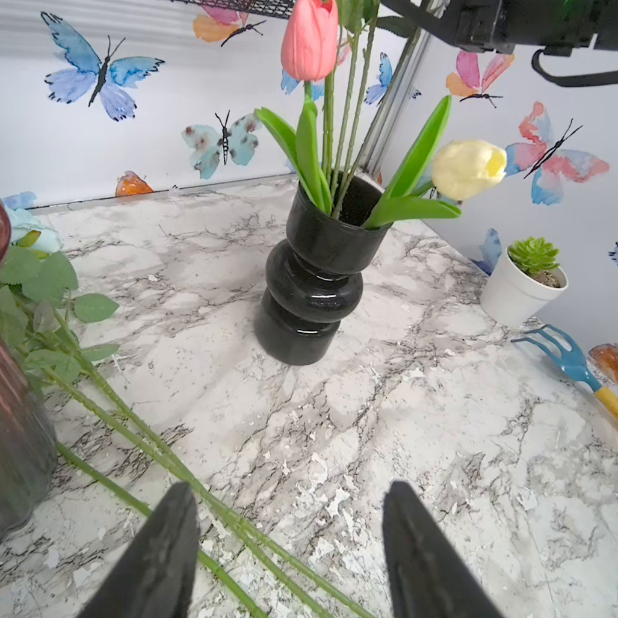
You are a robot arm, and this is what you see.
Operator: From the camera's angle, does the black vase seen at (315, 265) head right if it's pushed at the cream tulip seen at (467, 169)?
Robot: Yes
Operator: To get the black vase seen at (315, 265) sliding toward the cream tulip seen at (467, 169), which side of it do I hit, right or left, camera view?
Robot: Left
